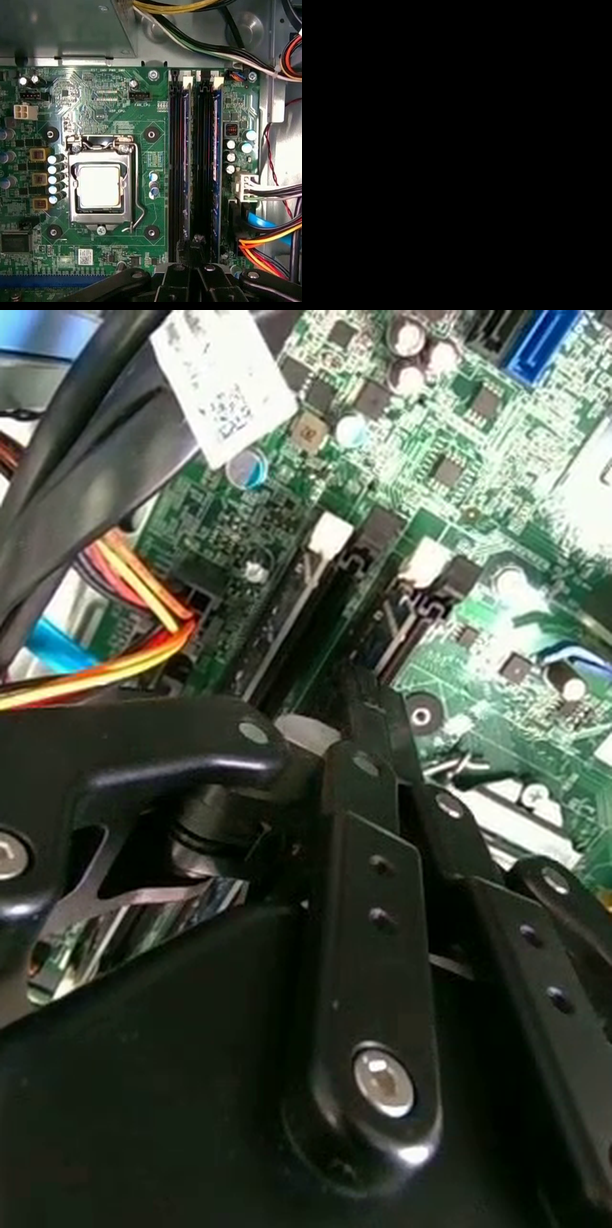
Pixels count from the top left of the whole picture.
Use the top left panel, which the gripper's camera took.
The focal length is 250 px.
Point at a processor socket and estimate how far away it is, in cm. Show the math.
Position in the image: (98, 187)
Endpoints: (100, 136), (100, 224)
Size in the image = 224 − 136 = 88 px
True size ≈ 6.6 cm
Depth = focal length × true size / size in the image = 250 × 6.6 / 88 = 18.8 cm
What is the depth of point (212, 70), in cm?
18.5
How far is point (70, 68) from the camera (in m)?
0.183
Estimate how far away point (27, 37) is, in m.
0.151
